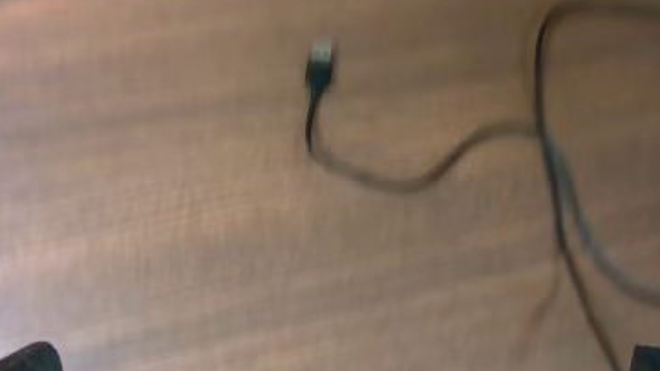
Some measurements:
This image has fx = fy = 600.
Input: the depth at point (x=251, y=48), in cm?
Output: ~36.3 centimetres
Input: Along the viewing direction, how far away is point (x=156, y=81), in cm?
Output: ~35.1 centimetres
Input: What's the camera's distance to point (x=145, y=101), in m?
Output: ~0.346 metres
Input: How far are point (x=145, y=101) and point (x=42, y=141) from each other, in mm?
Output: ~59 millimetres
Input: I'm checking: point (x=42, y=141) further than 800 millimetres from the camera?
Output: No
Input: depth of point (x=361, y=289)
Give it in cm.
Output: ~31.4 centimetres
